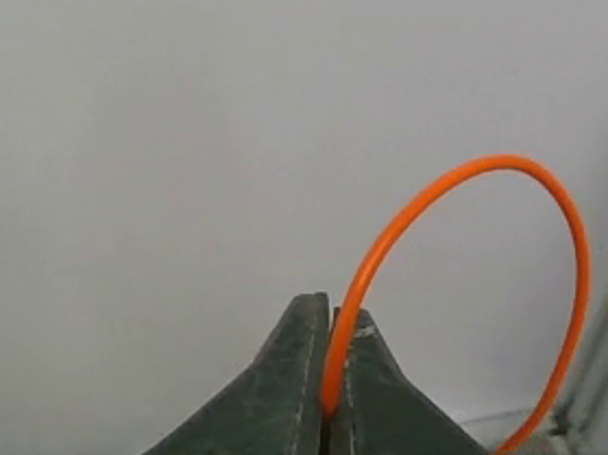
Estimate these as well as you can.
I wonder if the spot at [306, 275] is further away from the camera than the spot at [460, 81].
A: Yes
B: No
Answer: A
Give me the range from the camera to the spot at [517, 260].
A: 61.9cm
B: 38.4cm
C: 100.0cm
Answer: A
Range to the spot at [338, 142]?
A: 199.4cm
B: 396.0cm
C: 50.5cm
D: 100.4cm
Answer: C
